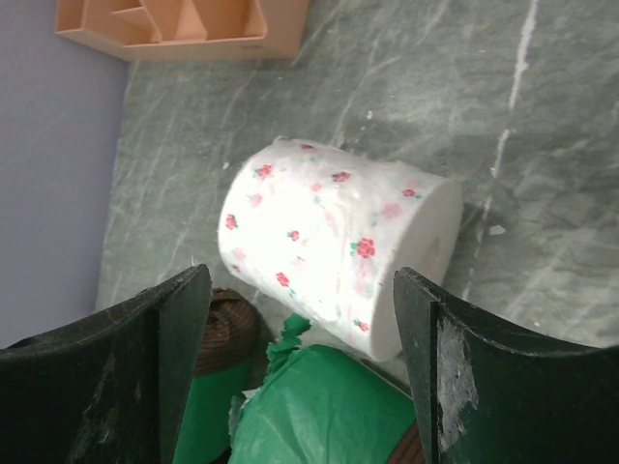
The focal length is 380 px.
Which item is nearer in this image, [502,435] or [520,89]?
[502,435]

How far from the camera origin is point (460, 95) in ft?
0.842

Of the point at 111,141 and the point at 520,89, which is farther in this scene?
the point at 111,141

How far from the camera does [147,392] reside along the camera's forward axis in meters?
0.097

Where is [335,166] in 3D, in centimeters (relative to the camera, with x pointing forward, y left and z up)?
(21.4, -1.0, 3.5)

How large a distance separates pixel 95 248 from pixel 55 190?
3.84 inches

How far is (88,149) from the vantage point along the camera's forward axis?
52.8 cm

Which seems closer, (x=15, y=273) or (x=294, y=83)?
(x=294, y=83)

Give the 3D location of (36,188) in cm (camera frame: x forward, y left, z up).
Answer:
(49.5, 36.9, 5.3)

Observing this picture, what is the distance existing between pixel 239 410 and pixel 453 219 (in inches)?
7.54

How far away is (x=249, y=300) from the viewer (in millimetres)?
369

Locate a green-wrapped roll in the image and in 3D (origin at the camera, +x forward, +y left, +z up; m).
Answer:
[319,416], at (0.208, -0.002, -0.103)

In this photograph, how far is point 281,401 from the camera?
0.219 metres

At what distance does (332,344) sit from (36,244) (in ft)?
1.464

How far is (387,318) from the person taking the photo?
7.42 inches

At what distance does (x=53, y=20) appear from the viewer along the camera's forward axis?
0.472m

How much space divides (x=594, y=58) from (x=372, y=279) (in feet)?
0.596

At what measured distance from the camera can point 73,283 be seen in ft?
1.814
